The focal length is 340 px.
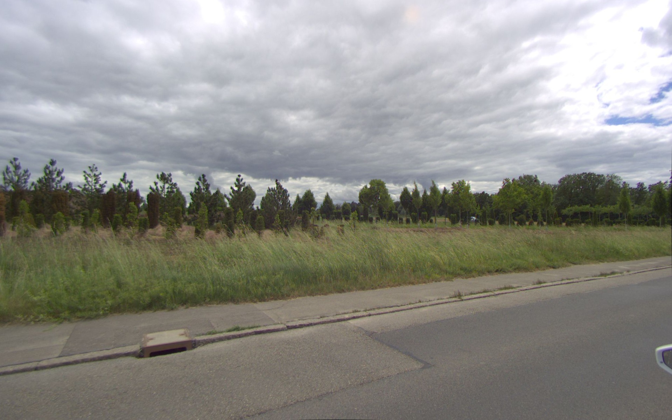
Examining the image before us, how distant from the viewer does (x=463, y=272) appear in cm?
882

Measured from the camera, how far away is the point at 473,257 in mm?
9773

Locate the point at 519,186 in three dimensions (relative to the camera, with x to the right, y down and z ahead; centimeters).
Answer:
(1960, -274, 3732)

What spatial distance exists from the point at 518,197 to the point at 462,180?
19.3 feet

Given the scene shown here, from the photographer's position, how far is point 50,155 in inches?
1086

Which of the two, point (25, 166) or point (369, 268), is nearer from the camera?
point (369, 268)

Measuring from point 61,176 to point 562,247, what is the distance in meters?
35.0

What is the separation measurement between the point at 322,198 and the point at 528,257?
46.2 m

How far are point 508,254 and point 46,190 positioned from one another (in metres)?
33.4

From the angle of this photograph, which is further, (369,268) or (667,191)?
(667,191)

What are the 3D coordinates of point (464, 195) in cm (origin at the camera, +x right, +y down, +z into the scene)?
(1275, -169, 3478)

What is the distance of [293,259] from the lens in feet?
25.1

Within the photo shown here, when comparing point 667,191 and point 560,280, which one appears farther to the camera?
point 667,191

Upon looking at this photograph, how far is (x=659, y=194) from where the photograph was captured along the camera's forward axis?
3742 cm

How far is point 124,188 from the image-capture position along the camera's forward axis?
27344mm

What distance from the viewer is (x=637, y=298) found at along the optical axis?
21.6 feet

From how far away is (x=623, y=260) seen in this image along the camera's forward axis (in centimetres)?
1220

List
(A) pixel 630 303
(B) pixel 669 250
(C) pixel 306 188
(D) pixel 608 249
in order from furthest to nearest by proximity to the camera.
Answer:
(C) pixel 306 188
(B) pixel 669 250
(D) pixel 608 249
(A) pixel 630 303

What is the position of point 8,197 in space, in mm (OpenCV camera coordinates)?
(-26691, -1169, 27888)

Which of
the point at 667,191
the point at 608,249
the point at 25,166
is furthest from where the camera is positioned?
the point at 667,191

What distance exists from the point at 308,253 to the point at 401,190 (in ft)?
162

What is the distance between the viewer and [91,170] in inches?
1103

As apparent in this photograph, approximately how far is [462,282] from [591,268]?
212 inches
